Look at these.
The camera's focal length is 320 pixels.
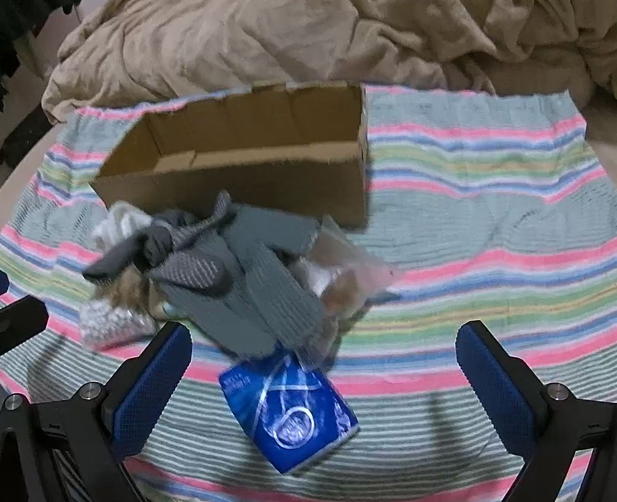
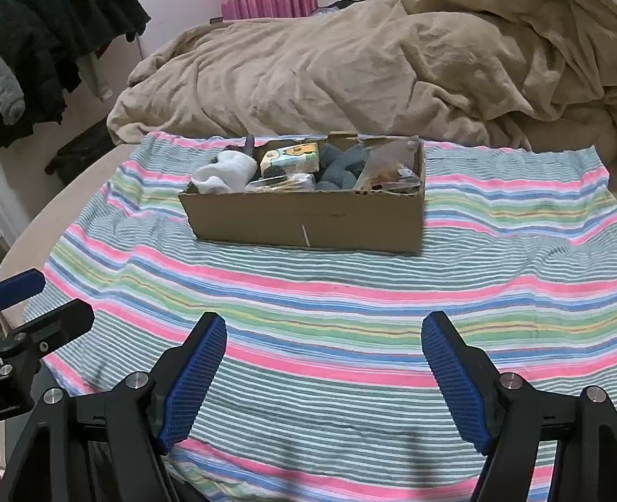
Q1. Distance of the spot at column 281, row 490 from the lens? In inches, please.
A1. approximately 7.4 in

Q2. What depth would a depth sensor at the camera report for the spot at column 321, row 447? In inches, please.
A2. approximately 7.7 in

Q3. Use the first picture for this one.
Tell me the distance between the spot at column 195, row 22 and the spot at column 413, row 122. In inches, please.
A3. approximately 16.8 in

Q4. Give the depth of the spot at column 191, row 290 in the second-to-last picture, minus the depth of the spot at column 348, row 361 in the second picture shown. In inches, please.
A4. -2.1 in

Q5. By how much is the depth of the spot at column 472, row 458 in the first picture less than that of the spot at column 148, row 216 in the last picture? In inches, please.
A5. 10.9 in

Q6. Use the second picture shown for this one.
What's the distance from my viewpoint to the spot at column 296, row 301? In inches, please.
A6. approximately 11.2 in

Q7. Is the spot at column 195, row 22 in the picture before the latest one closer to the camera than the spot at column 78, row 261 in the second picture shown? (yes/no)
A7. no

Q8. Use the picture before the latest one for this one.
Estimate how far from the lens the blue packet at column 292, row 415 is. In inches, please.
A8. approximately 6.6 in

